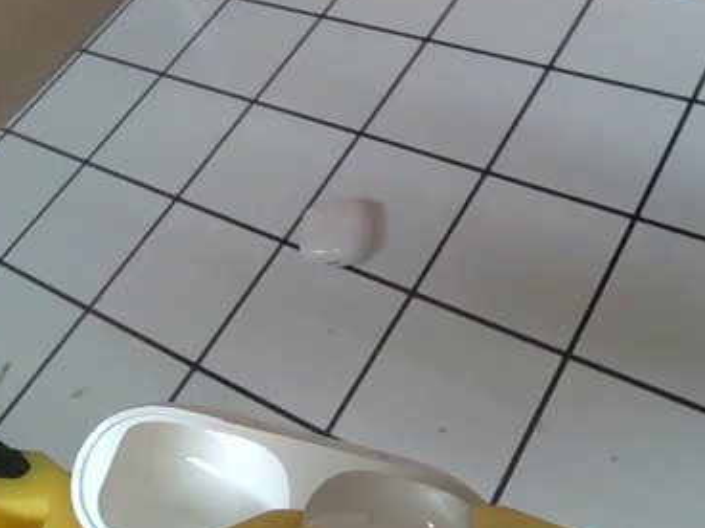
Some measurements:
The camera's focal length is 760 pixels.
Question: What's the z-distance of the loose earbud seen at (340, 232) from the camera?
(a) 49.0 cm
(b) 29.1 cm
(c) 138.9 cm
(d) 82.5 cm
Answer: a

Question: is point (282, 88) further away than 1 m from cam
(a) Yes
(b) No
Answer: b

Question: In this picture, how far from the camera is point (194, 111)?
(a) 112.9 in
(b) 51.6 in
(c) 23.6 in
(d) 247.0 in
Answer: c

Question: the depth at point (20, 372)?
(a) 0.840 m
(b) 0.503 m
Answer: b

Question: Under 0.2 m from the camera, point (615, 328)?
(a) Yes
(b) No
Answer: b

